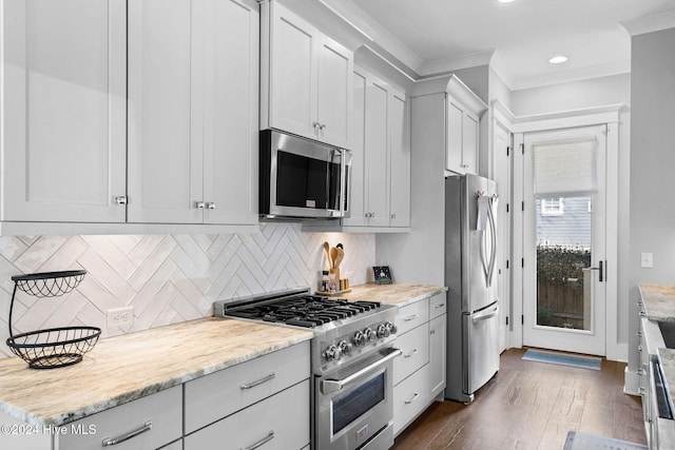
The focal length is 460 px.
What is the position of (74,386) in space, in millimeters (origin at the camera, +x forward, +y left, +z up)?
(1323, 760, -466)

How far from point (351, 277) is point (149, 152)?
2268 millimetres

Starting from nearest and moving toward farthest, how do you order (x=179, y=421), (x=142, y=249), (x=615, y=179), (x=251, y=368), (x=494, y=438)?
(x=179, y=421), (x=251, y=368), (x=142, y=249), (x=494, y=438), (x=615, y=179)

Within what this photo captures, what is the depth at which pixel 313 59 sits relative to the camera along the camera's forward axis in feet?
8.34

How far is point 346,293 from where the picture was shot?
130 inches

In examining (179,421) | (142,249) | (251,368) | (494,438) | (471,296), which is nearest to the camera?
(179,421)

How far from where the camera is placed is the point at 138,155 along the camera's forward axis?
1.67 metres

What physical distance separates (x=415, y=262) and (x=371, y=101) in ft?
4.52

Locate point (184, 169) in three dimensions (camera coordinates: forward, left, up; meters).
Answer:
(1.85, 0.62, 0.23)

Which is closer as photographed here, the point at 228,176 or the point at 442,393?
the point at 228,176

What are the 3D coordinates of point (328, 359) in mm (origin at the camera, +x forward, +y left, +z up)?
(2123, 42, -625)

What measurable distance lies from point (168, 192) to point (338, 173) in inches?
46.7

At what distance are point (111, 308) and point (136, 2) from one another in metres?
1.21

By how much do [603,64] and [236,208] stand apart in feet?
14.6

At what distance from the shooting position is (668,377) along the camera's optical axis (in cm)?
139

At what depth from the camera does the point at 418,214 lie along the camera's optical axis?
12.6ft

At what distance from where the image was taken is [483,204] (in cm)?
371

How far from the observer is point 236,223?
2113mm

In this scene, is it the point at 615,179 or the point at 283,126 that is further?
the point at 615,179

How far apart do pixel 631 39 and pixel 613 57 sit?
2.83ft

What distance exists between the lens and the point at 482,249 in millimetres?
3791

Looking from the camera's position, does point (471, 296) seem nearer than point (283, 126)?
No

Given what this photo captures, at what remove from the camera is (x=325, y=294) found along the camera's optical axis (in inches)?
125
